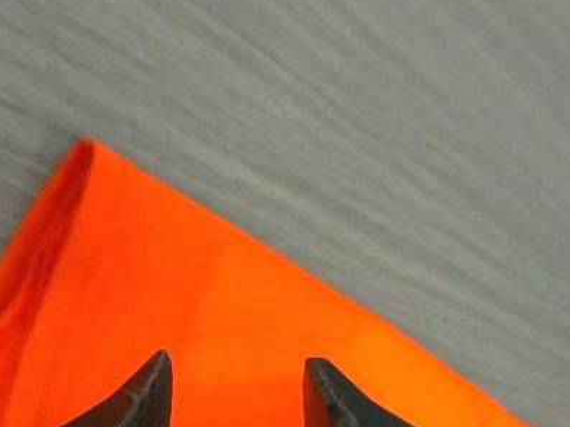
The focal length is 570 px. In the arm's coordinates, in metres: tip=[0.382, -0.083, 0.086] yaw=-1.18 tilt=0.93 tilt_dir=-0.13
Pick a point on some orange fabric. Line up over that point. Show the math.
Orange fabric: at (119, 270)
Where the gripper would land: (138, 328)
Offset right in the image ≈ -0.006 m
Offset up in the image ≈ 0.021 m
Image right, in the arm's axes = (cos(yaw), sin(yaw)) = (cos(-1.18), sin(-1.18)) = (0.381, -0.925)
Image up, in the arm's axes = (-sin(yaw), cos(yaw)) = (0.925, 0.381)
Move = offset right · image right + offset up · image up = -0.006 · (0.381, -0.925) + 0.021 · (0.925, 0.381) = (0.017, 0.014) m
Goal = tip + move = (0.382, -0.083) + (0.017, 0.014) = (0.399, -0.069) m
Distance to move = √(0.017² + 0.014²) = 0.022 m
Lined up already (within 0.02 m)? 0.022 ≥ 0.02, so no
